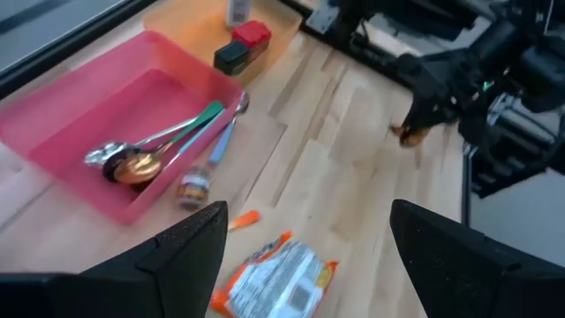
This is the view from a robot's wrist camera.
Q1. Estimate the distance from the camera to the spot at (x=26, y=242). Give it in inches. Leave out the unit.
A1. 12.6

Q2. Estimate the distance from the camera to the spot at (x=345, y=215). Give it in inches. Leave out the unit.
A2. 18.0

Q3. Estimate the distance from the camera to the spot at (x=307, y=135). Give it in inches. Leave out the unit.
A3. 20.4

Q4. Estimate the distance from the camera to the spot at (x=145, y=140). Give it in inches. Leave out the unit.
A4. 16.3

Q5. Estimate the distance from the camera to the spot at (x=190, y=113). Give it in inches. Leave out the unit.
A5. 18.4

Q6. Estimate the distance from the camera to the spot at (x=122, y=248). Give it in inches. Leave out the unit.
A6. 13.6

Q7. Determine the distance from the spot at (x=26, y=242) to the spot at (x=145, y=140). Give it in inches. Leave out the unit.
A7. 7.0

